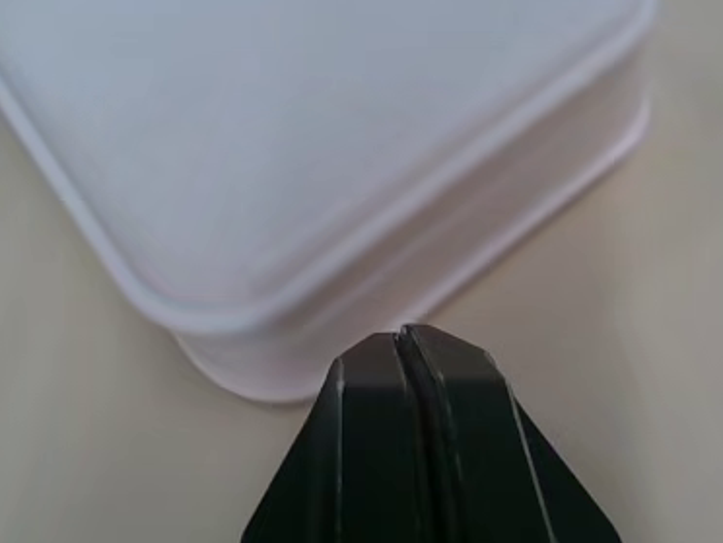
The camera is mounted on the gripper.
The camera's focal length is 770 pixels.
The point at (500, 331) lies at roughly 4.3 inches from the camera.
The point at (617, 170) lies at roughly 4.7 inches from the camera.
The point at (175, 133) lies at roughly 4.3 inches from the camera.
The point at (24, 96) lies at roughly 4.9 inches from the camera.
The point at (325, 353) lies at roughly 4.1 inches from the camera.
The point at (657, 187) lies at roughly 4.6 inches from the camera.
